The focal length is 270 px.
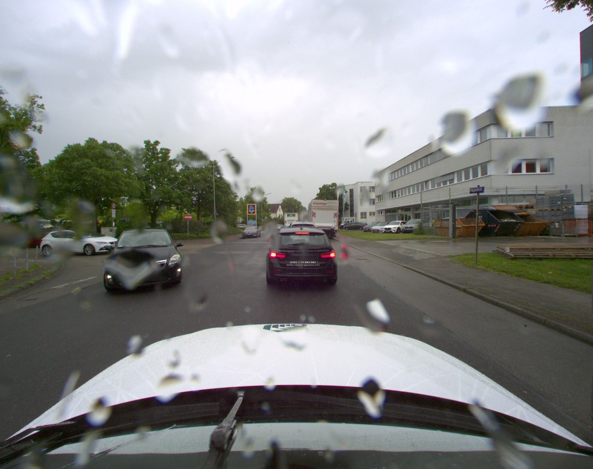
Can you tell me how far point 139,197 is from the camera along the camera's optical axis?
24195 millimetres

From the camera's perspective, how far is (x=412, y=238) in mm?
20767

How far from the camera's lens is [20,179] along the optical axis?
24543 mm

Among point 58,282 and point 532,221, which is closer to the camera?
point 58,282

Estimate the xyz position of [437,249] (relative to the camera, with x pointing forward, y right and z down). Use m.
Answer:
(13.85, 7.03, 0.75)

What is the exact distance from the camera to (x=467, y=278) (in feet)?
25.5

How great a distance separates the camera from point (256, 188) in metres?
73.4

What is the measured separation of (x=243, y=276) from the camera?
770 cm

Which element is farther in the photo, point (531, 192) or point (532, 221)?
point (531, 192)

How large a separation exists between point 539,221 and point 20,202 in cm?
4666

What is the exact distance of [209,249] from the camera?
16424 millimetres

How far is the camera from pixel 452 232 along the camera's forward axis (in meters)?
20.2

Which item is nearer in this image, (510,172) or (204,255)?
(204,255)

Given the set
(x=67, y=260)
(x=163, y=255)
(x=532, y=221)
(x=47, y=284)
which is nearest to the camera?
(x=163, y=255)

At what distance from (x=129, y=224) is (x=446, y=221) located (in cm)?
2968

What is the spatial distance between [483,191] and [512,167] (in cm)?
2551

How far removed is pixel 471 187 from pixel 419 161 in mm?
38745

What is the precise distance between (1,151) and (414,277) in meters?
18.5

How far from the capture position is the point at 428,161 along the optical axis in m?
40.4

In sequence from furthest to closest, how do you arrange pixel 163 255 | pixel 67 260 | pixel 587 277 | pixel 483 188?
pixel 67 260 → pixel 483 188 → pixel 163 255 → pixel 587 277

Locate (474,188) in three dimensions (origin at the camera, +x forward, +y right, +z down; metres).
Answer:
(9.19, 5.90, -1.53)

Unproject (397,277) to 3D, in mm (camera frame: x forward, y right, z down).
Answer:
(7900, 2876, 1208)

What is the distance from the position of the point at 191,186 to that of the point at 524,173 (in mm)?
34273
